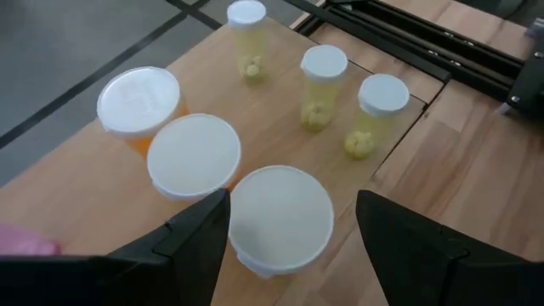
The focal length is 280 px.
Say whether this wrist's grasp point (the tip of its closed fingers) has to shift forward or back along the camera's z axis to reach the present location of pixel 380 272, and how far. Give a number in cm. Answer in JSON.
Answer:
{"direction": "back", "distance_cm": 2.0}

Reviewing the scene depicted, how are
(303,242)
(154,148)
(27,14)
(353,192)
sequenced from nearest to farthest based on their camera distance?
1. (303,242)
2. (154,148)
3. (353,192)
4. (27,14)

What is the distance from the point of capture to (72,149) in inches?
8.14

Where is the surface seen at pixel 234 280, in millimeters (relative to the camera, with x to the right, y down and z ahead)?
(-24, 74, 163)

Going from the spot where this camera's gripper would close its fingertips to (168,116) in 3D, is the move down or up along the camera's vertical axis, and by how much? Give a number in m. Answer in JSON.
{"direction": "up", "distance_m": 0.039}

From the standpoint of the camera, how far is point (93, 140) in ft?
0.69

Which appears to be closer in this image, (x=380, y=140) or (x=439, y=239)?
(x=439, y=239)

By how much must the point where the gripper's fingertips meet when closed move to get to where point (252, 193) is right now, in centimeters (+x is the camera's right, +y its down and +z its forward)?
(-1.9, -0.3, 0.7)

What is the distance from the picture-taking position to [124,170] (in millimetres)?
199

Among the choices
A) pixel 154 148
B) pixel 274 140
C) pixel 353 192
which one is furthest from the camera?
pixel 274 140

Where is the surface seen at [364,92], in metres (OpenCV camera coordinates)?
(0.049, -0.035, 0.150)

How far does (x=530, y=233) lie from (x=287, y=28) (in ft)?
1.16

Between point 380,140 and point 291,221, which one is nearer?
point 291,221

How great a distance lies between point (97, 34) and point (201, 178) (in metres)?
2.08

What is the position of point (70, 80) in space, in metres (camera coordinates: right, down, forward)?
(-1.153, -0.426, 1.539)

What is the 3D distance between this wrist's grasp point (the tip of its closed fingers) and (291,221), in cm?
0.8

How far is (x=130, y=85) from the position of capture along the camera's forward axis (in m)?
0.15

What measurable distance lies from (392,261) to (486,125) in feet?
1.32

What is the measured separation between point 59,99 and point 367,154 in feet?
5.90

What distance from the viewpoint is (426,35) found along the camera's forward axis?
43.1 cm

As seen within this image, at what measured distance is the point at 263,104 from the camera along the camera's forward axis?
22.3 cm

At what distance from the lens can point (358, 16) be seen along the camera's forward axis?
0.46 metres

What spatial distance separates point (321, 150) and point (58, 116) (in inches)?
66.53

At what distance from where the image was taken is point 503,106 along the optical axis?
0.39 m

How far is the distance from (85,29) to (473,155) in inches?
85.64

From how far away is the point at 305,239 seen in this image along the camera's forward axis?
10.6cm
